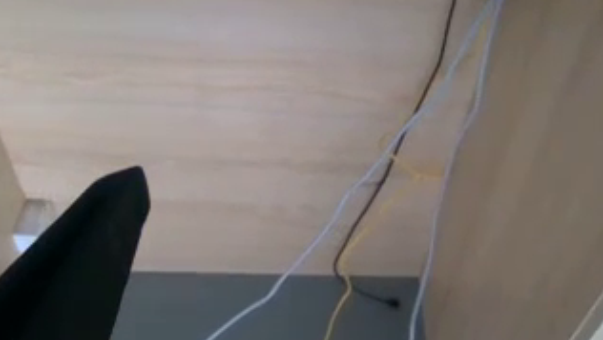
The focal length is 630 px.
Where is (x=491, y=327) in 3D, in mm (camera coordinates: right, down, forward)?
(255, 210, 829)

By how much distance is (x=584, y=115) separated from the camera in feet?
1.973

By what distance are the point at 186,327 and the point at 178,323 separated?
0.018 meters

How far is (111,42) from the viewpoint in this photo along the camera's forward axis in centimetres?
93.3

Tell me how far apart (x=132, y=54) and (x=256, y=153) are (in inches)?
9.78

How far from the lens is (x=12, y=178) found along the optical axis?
3.578ft

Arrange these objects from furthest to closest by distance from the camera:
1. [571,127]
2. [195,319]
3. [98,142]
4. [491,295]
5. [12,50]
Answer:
1. [195,319]
2. [98,142]
3. [12,50]
4. [491,295]
5. [571,127]

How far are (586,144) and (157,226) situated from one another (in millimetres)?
827

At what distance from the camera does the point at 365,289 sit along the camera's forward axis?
1.264 m

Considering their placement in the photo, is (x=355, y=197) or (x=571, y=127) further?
(x=355, y=197)

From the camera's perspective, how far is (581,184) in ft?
1.959

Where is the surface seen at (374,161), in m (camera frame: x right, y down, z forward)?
(0.126, -0.013, 1.073)

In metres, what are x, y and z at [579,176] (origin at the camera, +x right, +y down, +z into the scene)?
(0.269, 0.007, 0.603)

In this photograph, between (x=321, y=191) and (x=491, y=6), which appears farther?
(x=321, y=191)

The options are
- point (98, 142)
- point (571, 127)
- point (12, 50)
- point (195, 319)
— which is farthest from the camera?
point (195, 319)

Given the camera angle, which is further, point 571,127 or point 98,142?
point 98,142

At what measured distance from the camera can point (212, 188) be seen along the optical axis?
1.130 m

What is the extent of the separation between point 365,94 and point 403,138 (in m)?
0.104

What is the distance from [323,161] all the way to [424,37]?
280 mm

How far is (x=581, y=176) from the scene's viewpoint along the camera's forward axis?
598mm

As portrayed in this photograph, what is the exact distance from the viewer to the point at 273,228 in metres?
1.200

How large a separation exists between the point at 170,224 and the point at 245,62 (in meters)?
0.392

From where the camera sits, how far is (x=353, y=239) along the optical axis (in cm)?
121.2
